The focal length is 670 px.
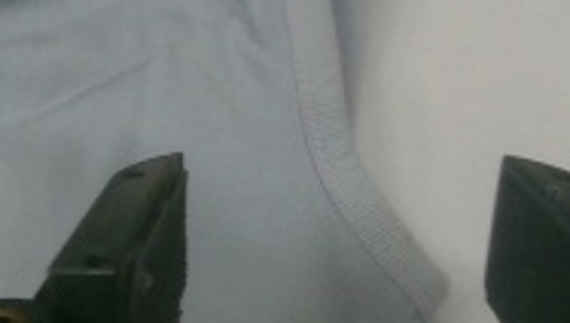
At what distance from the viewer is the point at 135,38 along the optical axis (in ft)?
0.725

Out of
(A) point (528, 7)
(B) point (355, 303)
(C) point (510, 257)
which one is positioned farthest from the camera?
(A) point (528, 7)

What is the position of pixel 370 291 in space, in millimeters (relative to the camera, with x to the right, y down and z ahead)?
(23, 35, 177)

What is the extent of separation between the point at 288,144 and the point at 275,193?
16mm

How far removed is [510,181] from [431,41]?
15.6 cm

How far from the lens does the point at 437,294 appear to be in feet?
0.588

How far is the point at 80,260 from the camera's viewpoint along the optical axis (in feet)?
0.235

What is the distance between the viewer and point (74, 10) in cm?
22.9

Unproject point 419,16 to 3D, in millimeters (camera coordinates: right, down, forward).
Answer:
(50, -54, 248)

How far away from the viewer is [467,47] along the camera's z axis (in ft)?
0.786

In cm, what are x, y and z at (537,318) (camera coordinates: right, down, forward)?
(3.3, 2.0, 8.6)

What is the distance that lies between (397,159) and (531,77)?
62mm

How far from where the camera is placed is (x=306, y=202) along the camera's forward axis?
0.188 metres

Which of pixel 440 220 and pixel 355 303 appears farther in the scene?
pixel 440 220

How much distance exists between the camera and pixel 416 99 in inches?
8.84

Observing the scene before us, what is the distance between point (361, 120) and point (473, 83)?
4.3cm

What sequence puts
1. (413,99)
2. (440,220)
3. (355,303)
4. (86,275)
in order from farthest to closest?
(413,99)
(440,220)
(355,303)
(86,275)

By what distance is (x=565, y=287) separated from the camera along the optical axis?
8.0 centimetres

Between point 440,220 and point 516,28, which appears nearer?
point 440,220

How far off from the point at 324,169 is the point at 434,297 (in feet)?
0.154

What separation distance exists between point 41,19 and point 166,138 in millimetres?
69

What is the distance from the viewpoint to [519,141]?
21.5 cm

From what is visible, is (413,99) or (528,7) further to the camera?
(528,7)
